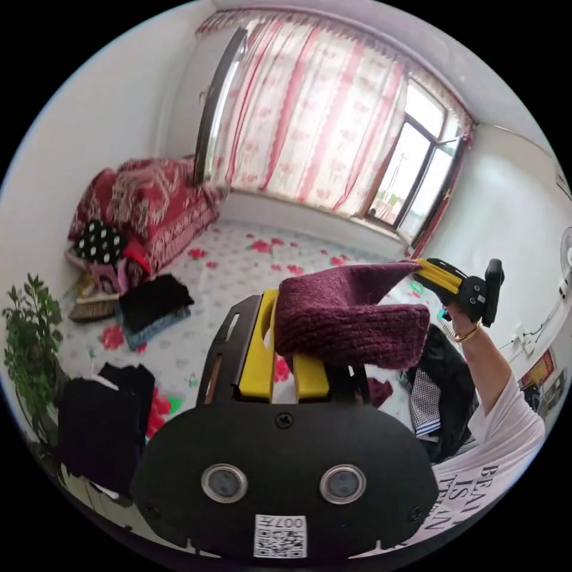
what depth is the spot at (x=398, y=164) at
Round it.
Maybe 1.3 m.
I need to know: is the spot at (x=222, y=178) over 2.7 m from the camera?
No.
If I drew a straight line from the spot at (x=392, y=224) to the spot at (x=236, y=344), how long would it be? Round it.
~2.4 m
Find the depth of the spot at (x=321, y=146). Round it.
Around 1.1 m.
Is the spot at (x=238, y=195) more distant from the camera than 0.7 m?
Yes.
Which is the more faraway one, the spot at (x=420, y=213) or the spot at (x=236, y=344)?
The spot at (x=420, y=213) is the more distant one.
